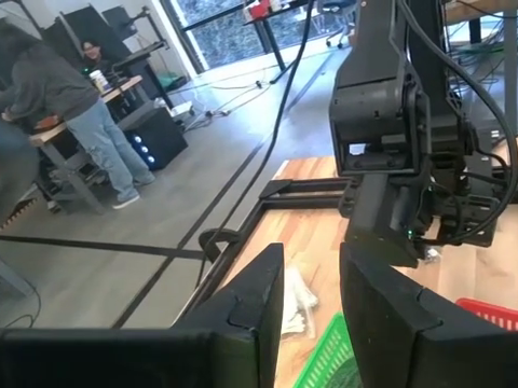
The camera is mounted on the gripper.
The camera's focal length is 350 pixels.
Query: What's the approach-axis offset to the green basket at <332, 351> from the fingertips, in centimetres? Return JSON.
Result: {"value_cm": 22.5}
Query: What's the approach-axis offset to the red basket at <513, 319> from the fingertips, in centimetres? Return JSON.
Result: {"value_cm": 18.8}
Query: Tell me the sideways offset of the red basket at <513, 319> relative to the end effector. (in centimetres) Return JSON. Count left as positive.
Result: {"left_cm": -21.8}
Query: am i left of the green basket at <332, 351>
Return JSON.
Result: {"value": true}
